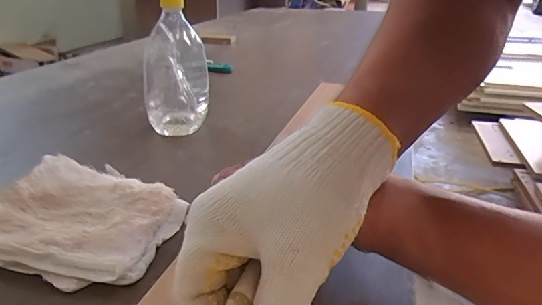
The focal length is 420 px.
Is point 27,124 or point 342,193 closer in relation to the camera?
point 342,193

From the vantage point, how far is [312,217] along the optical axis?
0.200 meters

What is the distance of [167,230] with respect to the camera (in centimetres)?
38.4

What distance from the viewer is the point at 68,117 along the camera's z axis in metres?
0.663

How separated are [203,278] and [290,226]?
54 millimetres

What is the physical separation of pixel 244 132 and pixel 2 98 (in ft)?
1.495

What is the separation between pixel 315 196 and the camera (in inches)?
7.98

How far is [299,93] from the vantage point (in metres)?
0.827

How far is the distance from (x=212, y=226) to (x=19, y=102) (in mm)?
655

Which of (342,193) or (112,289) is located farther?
(112,289)

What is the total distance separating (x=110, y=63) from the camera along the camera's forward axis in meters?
1.057

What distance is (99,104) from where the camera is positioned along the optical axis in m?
0.736

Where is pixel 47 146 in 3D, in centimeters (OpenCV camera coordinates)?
(-30.7, -0.8, 56.6)

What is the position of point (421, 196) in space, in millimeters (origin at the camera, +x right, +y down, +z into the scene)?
(101, 30, 288)

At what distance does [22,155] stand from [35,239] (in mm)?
266

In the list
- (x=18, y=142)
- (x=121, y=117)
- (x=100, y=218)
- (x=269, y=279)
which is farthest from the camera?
(x=121, y=117)

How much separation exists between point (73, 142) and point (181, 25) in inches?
8.77

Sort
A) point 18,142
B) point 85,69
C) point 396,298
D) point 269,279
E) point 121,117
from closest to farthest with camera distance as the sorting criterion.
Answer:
point 269,279
point 396,298
point 18,142
point 121,117
point 85,69

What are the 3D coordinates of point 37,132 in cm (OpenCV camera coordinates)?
(-34.2, -3.0, 60.4)

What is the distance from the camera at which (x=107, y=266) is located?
1.024 ft

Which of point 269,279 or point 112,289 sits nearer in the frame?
point 269,279

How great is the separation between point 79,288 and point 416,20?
0.319 metres

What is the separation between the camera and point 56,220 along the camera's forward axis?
1.238 ft
